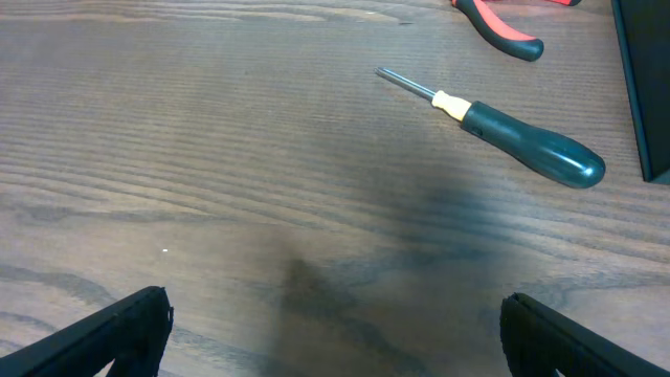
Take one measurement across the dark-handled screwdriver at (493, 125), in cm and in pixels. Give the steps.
Physical size ≈ 15.0 cm
Edge pixels: (379, 68), (601, 179)
Size in the image = √((601 − 379)² + (179 − 68)²) = 248 px
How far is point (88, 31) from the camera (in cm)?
31.7
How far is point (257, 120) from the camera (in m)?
0.24
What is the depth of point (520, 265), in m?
0.17
